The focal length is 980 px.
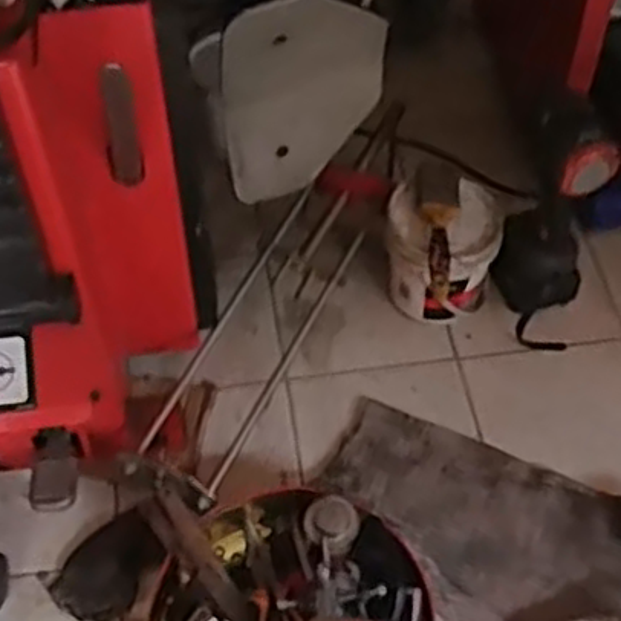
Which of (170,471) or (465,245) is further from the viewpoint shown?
(465,245)

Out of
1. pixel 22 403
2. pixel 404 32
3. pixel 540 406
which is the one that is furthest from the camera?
pixel 404 32

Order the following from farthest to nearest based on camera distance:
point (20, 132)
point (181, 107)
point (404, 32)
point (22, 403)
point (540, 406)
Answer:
point (404, 32), point (540, 406), point (181, 107), point (22, 403), point (20, 132)

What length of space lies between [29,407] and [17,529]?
0.219 metres

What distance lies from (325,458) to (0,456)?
340mm

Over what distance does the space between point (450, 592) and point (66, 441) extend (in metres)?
0.412

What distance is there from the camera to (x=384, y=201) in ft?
3.733

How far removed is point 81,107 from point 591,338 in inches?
25.10

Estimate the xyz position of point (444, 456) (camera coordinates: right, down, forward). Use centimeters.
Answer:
(13.8, 15.1, 101.1)

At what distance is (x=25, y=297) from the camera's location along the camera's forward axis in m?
0.789

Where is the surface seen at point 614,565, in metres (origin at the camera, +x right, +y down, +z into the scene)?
(0.296, 0.249, 0.958)

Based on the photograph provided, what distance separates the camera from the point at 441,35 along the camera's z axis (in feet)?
4.673

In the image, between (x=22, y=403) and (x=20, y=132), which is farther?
(x=22, y=403)

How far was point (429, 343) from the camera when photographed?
3.722 ft

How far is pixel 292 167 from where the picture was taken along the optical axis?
1.022 m

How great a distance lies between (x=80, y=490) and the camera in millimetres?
992

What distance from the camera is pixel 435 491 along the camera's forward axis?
3.262ft

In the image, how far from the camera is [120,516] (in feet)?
3.275

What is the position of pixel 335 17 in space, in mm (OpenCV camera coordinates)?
(21, -258, 890)

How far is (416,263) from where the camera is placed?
107.4cm

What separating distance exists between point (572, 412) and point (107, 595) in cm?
53.6

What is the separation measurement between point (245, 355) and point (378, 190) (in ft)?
0.794

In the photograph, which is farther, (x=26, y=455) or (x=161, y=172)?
(x=26, y=455)
